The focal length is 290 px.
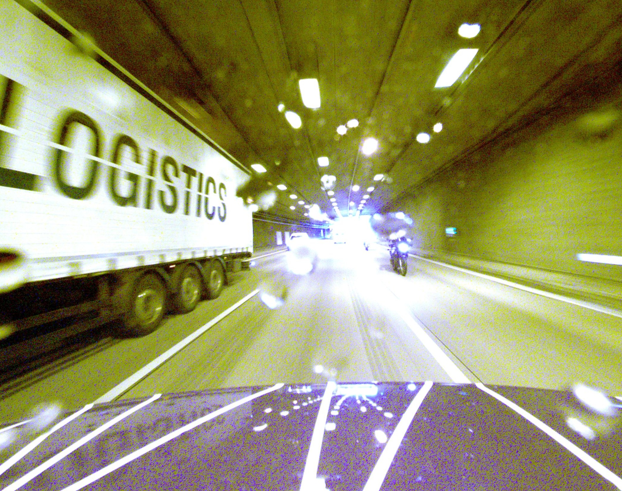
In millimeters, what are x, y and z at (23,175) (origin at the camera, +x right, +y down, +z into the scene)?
(-2745, -684, 2990)

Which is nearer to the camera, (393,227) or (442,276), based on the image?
(442,276)

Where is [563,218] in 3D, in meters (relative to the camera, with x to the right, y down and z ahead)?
(7.02, -0.76, 7.48)

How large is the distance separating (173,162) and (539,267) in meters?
10.5

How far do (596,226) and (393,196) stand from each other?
851 inches

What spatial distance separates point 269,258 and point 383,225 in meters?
28.5

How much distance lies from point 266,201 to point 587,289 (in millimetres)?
23554

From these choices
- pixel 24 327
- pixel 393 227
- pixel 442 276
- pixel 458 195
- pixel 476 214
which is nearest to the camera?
pixel 24 327

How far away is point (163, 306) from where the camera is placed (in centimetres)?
530

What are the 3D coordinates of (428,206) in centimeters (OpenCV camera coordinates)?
(823, -272, 1948)

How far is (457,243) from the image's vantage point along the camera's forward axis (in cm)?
1477

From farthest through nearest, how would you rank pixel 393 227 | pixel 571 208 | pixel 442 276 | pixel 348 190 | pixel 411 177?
pixel 393 227 → pixel 348 190 → pixel 411 177 → pixel 442 276 → pixel 571 208

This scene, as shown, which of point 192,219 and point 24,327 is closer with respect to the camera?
point 24,327

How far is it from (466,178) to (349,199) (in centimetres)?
1656

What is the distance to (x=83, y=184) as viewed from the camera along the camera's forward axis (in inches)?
143

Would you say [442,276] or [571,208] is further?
[442,276]

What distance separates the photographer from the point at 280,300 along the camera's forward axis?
299 inches

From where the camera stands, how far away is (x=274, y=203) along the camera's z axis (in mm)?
28867

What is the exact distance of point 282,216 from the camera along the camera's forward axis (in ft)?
154

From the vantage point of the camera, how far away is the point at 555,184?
7702mm

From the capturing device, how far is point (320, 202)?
30.9m

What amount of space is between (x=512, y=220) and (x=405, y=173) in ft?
27.0

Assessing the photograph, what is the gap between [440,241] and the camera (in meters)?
17.5
